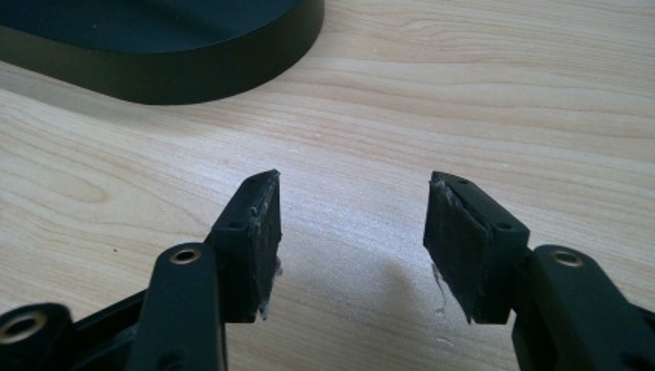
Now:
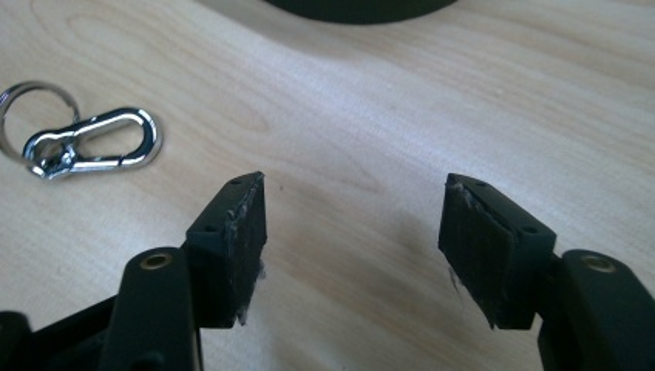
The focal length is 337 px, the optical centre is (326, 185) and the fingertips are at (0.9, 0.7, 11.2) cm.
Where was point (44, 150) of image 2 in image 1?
out of view
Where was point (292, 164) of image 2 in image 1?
[128, 226]
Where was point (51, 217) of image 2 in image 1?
out of view
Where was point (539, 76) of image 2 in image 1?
[350, 119]
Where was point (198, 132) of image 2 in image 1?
[32, 212]
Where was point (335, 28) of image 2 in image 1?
[174, 108]
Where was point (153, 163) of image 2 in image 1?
out of view
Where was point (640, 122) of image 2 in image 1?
[434, 142]
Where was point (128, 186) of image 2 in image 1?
out of view
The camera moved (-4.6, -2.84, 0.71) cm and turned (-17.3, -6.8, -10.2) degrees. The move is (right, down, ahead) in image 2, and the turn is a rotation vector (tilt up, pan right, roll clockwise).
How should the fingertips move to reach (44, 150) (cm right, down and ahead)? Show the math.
Same point in image 1: out of view, so can't triangulate
Depth by eye ~ 12.4 cm
Right of the camera = (x - centre x) * depth / focal length = (44 - 326) * 12.4 / 337 = -10.4 cm
Down from the camera = (y - centre y) * depth / focal length = (150 - 185) * 12.4 / 337 = -1.3 cm
Offset = (right, down, depth) - fingertips = (-10.4, -1.3, 12.4) - (0.9, 0.7, 11.2) = (-11.3, -2.0, 1.2) cm
If I closed now, would that point be between the fingertips? no
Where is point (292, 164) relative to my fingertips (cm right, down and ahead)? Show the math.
Same point in image 1: (128, 226)
Lens distortion: small
Corrected for the turn = (128, 226) rotated by (17.3, 6.8, 10.2) degrees = (180, 93)
Shift in x = 180 - 292 = -112 px
Pixels from centre = 180 - 326 = -146 px
Depth = (focal length * move right - pixels from centre * move ahead) / shift = (337 * (-4.6) - (-146) * 0.71) / (-112) = (-1550.2 - (-103.66)) / (-112) = -1446.54 / (-112) = 12.9 cm
Right of the camera = (x - centre x) * depth / focal length = (292 - 326) * 12.9 / 337 = -1.3 cm
Down from the camera = (y - centre y) * depth / focal length = (164 - 185) * 12.9 / 337 = -0.8 cm
Offset = (right, down, depth) - fingertips = (-1.3, -0.8, 12.9) - (0.9, 0.7, 11.2) = (-2.2, -1.5, 1.7) cm
If I closed now, would that point be between the fingertips? no
